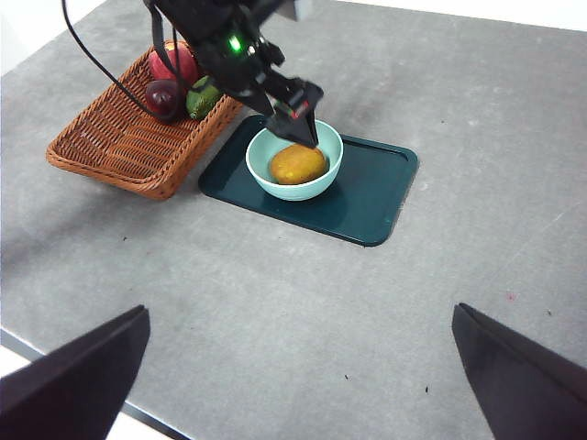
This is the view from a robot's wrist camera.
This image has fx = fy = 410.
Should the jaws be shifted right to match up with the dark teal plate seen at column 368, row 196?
yes
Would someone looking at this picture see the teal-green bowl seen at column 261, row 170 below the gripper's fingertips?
no
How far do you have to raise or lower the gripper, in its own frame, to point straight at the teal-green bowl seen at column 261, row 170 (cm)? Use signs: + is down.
5.9
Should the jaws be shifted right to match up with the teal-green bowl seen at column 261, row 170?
no
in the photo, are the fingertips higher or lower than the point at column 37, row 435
higher
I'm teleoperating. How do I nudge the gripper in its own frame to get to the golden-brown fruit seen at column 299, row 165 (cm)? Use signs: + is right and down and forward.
(-0.2, 5.0, 39.0)
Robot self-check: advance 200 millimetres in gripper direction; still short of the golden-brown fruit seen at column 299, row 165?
yes
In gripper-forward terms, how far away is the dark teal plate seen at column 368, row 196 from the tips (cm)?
39.3
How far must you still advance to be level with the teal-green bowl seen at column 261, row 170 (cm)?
40.0
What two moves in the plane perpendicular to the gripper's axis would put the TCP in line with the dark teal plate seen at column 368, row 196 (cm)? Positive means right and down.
(8.5, 9.1)
